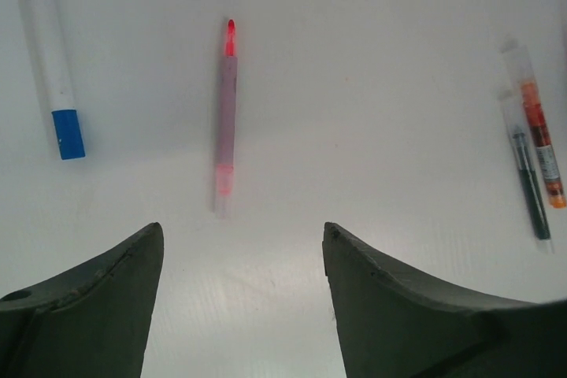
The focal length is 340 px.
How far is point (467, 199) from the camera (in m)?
0.281
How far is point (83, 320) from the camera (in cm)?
7.5
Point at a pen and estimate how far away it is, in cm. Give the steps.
Pixel: (516, 57)
Edges: (512, 41), (560, 208)
Size in the image = sqrt((560 - 512)^2 + (208 - 41)^2) = 174 px
True size: about 14.7 cm
Distance = focal length * true size / size in the image = 340 * 14.7 / 174 = 28.7 cm
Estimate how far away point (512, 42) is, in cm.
26.7
